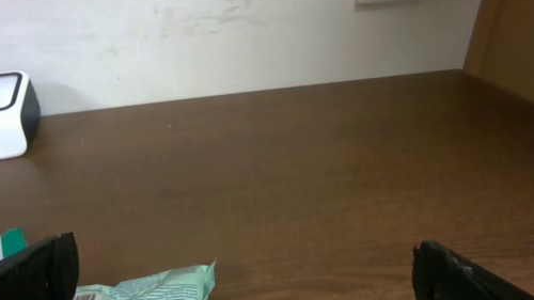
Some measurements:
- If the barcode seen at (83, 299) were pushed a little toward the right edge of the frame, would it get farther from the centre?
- no
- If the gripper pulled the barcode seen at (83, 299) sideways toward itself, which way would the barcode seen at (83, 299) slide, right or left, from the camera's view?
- right
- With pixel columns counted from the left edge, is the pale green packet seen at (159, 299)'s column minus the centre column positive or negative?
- negative
